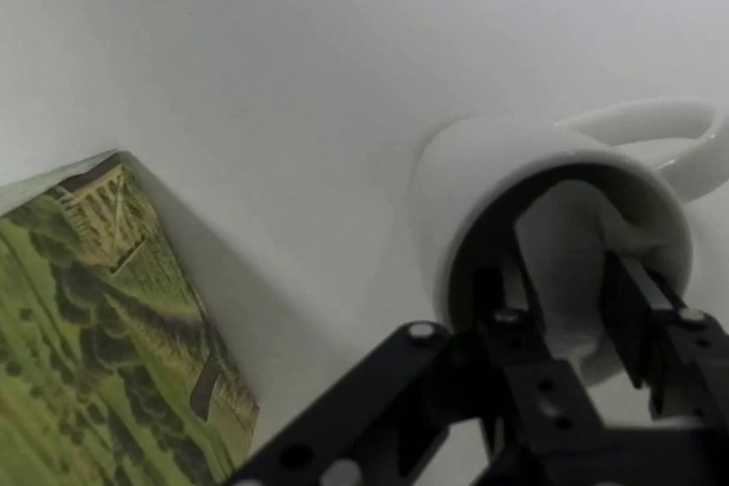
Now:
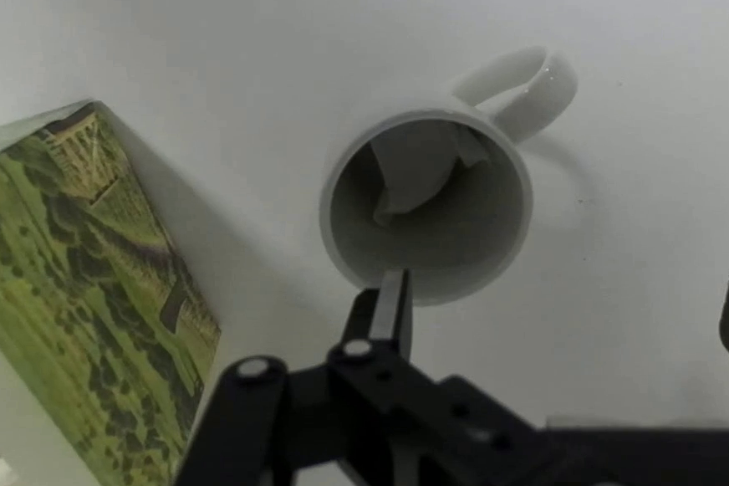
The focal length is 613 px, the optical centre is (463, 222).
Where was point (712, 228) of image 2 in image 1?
out of view
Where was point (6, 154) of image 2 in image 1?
[8, 219]
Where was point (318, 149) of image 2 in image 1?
[371, 200]
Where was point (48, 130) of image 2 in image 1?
[63, 188]
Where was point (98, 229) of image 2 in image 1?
[119, 302]
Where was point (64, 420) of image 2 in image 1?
out of view
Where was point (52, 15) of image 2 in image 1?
[76, 56]
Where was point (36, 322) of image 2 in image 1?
[34, 434]
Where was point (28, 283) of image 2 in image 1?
[26, 382]
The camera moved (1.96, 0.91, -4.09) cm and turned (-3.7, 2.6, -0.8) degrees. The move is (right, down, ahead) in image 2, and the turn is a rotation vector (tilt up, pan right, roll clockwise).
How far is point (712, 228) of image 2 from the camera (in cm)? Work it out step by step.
Match in image 1: out of view, so can't triangulate
Depth by eye ≈ 35.7 cm
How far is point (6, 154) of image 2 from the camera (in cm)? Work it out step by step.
Match in image 1: (8, 219)
Lens distortion: small
Without the rotation = (8, 219) rotated by (3.7, -2.6, 0.8) degrees = (-38, 172)
Parallax in x = -38 - 6 = -44 px
Pixels from centre = -38 - 463 = -501 px
Depth = (focal length * move right - pixels from centre * move ahead) / parallax = (613 * 1.96 - (-501) * (-4.09)) / (-44) = (1201.48 - 2049.09) / (-44) = -847.61 / (-44) = 19.3 cm
